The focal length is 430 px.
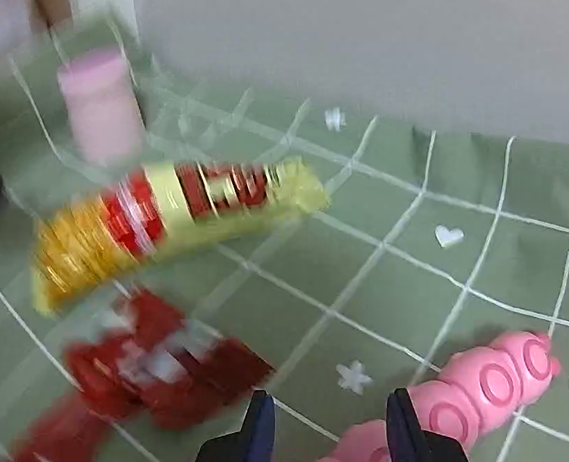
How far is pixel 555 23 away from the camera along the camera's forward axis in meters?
0.159

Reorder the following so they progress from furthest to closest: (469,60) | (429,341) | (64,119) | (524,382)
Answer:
(64,119)
(469,60)
(429,341)
(524,382)

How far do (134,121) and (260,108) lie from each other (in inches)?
3.45

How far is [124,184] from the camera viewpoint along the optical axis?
0.186 metres

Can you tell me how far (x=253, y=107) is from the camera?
0.957 ft

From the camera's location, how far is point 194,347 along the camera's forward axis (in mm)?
171

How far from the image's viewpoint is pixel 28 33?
0.831 ft

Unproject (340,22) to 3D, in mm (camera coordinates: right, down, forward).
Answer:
(30, -127, 235)

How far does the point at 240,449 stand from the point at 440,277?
14.3cm

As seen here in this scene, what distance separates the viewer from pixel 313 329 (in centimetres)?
17.8

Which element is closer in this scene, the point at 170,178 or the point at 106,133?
the point at 170,178

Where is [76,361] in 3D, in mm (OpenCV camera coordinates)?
(-88, 50, 157)

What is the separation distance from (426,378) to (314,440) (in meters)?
0.053

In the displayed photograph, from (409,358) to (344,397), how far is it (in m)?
0.033

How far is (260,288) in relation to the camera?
194 mm

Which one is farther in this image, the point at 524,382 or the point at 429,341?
the point at 429,341

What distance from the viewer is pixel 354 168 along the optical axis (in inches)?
9.77

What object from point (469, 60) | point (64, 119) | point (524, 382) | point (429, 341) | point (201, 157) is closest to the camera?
point (524, 382)

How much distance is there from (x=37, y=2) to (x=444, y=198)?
346mm

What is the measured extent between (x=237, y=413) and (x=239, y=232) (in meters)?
0.089

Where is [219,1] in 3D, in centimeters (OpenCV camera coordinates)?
(-4.9, -16.7, 27.6)

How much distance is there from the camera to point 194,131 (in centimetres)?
28.4

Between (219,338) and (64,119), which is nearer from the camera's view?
(219,338)
